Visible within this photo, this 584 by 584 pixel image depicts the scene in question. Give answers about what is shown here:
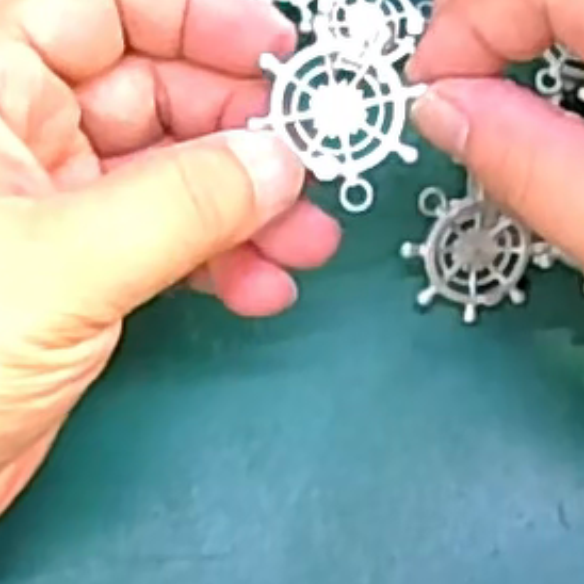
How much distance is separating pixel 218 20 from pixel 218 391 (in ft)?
0.31

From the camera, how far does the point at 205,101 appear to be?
24.5cm

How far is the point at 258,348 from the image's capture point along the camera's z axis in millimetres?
293

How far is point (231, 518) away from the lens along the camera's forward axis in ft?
0.93

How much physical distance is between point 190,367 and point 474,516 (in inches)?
2.83

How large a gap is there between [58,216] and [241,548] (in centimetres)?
10.5

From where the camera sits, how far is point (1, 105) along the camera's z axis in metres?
0.22

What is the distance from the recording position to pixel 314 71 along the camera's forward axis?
9.28 inches

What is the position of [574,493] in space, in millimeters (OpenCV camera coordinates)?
(63, 45, 285)

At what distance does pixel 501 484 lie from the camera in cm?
28.5

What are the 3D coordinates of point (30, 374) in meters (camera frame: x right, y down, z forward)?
(-0.042, 0.013, 0.204)

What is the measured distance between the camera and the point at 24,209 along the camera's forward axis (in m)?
0.21

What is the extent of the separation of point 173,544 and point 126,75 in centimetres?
10.5

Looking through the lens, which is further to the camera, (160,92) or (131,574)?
(131,574)

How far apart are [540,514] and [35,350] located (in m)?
0.13

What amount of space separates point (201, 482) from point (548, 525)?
0.08m

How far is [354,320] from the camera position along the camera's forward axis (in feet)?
0.96

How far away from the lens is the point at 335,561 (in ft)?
0.92

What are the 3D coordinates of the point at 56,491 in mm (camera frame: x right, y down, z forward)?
(-52, 43, 283)
